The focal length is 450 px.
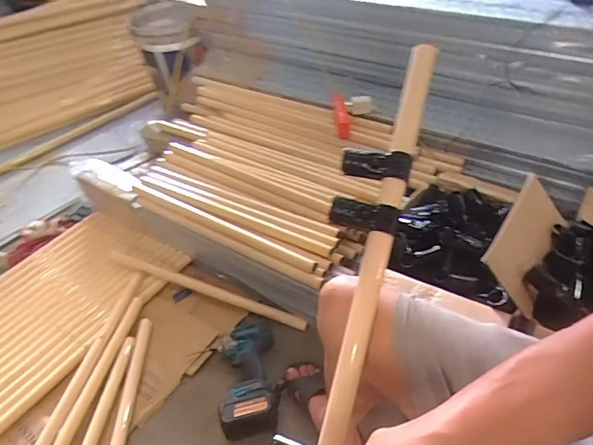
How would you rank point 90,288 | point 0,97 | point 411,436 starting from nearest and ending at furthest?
point 411,436, point 90,288, point 0,97

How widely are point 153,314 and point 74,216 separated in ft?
1.684

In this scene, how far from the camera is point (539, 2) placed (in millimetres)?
1249

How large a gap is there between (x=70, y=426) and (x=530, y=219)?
101.6cm

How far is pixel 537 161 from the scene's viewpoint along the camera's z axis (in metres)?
1.211

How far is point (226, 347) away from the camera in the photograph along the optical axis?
103.5 cm

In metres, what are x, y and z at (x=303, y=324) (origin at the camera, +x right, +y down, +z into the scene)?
(0.018, 0.252, 1.080)

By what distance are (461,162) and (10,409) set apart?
1.250 m

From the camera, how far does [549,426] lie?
32.6 cm

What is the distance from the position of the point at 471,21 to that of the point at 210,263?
3.147ft

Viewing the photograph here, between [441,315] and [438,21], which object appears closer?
[441,315]

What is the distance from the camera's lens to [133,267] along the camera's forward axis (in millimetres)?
1241

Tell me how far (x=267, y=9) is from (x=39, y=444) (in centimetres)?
140.0

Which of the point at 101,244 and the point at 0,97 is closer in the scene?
the point at 101,244

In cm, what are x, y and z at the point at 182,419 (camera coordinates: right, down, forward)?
(-24.0, 42.1, 93.9)

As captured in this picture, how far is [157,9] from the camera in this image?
1765 mm

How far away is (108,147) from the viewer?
67.26 inches

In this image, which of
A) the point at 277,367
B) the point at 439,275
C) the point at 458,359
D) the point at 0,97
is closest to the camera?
the point at 458,359

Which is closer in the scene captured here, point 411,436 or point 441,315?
point 411,436

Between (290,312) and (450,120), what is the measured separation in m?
0.755

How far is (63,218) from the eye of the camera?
4.706ft

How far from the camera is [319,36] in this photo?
151.4 cm

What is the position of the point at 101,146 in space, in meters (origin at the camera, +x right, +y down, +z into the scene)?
(-0.704, -0.268, 1.717)
